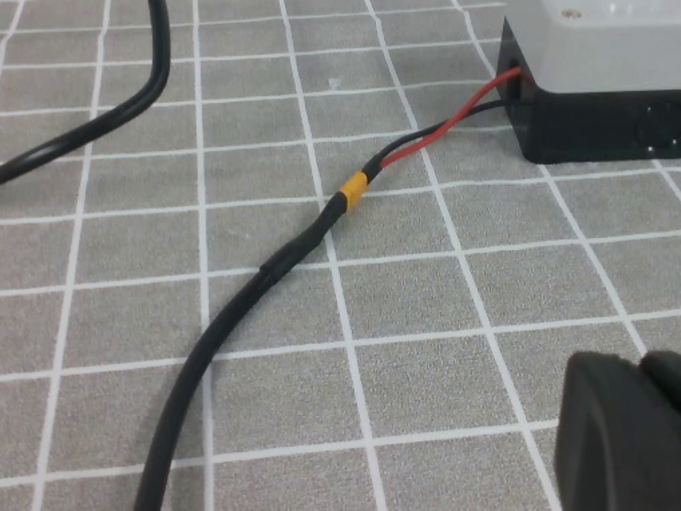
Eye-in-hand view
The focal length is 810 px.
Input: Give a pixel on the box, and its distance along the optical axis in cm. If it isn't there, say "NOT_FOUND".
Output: (617, 26), 31.3 cm
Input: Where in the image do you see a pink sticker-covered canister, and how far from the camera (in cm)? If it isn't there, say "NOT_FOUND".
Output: NOT_FOUND
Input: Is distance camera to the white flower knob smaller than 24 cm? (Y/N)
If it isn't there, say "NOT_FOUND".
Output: NOT_FOUND
